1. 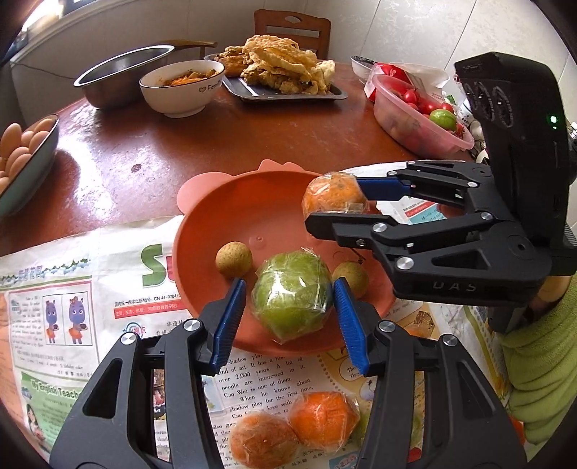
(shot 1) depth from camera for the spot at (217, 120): Looking through the camera, the spot at (217, 120) is about 24.6 cm away.
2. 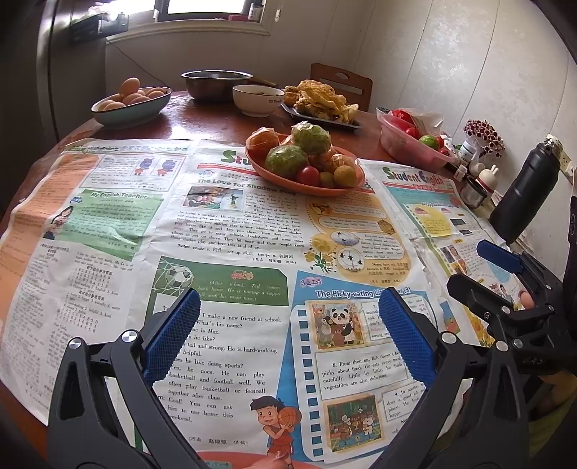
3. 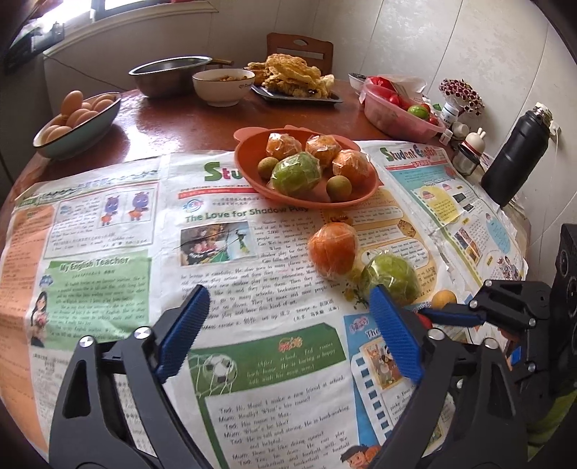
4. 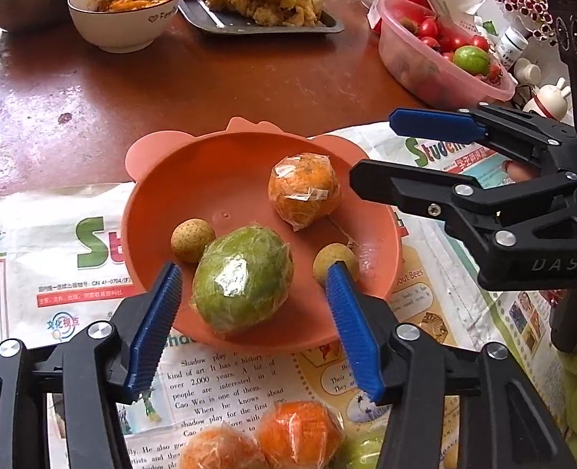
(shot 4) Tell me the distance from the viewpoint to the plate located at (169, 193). The plate located at (169, 193) sits 17.4 cm from the camera.
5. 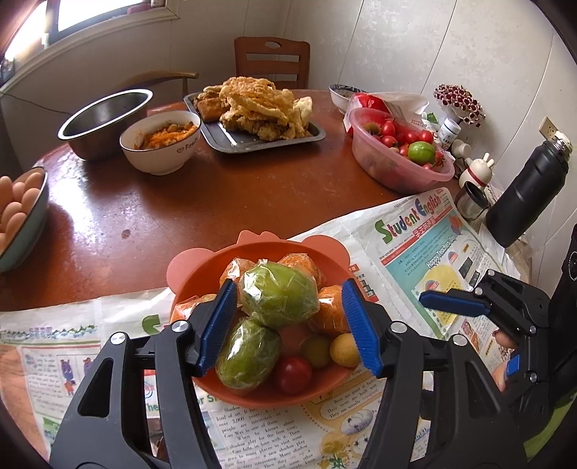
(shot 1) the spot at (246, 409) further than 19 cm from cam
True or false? false
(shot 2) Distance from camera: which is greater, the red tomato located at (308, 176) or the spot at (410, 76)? When the red tomato located at (308, 176) and the spot at (410, 76) are compared by camera distance, the farther is the spot at (410, 76).
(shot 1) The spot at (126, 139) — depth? Relative to the camera, the spot at (126, 139) sits at a depth of 20.6 cm.
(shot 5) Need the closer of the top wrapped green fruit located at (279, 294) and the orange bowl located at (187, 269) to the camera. When the top wrapped green fruit located at (279, 294) and the orange bowl located at (187, 269) are compared by distance to the camera, the closer is the top wrapped green fruit.
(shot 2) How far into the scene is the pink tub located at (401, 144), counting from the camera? From where the picture was taken, the pink tub located at (401, 144) is about 40.0 cm away.
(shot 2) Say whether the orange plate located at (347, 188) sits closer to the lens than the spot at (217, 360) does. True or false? false
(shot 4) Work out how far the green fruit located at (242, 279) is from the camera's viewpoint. The estimated depth of the green fruit located at (242, 279) from the camera is 13.0 cm.
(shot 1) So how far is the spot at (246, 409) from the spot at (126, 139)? A straight line from the spot at (246, 409) to the spot at (126, 139) would be 30.3 cm long.
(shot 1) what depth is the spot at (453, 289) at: From where the picture was taken, the spot at (453, 289) is about 7.1 cm away.
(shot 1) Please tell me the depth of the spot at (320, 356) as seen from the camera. Relative to the camera, the spot at (320, 356) sits at a depth of 13.0 cm.
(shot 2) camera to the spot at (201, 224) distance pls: The z-distance from the camera to the spot at (201, 224) is 19.4 cm.
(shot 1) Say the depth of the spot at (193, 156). The camera's distance to the spot at (193, 156) comes out to 20.6 cm.
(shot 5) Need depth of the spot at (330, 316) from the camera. The estimated depth of the spot at (330, 316) from the camera is 15.0 cm.
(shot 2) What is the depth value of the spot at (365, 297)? The spot at (365, 297) appears at a camera distance of 17.9 cm.
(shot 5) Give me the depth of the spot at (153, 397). Along the camera's viewing axis, the spot at (153, 397) is 11.2 cm out.
